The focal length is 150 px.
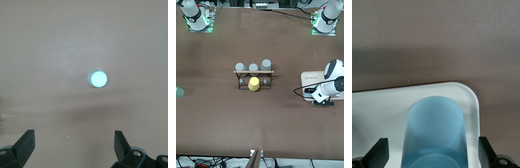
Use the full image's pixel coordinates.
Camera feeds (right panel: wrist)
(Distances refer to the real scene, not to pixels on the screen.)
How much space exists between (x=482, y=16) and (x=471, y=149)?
0.585ft

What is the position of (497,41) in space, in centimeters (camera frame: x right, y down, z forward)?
(7.4, -5.2, 18.2)

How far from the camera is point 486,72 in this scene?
19.3cm

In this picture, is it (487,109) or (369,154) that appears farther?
(487,109)

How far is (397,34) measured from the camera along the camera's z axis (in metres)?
0.180

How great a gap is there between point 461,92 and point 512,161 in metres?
0.105

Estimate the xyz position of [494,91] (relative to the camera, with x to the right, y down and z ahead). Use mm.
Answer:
(77, 10, 200)

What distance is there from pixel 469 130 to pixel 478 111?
3.2cm

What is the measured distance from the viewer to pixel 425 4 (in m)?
0.171

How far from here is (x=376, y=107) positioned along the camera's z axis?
202 millimetres

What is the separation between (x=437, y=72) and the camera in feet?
0.630

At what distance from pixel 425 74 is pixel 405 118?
65mm

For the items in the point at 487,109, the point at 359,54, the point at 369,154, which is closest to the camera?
the point at 369,154

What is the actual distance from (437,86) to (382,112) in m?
0.081

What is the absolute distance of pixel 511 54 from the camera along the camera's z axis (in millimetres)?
187

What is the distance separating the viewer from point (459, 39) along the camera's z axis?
0.182 metres

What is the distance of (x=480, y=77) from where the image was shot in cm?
19.4

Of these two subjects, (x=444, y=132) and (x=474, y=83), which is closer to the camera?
(x=444, y=132)

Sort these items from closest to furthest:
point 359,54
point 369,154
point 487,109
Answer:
point 369,154
point 359,54
point 487,109

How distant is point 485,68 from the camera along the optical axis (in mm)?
191

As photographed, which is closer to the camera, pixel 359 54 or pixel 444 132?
pixel 444 132

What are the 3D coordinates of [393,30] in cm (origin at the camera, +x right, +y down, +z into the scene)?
(-4.9, -6.2, 17.9)

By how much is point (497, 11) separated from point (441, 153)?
0.163 metres
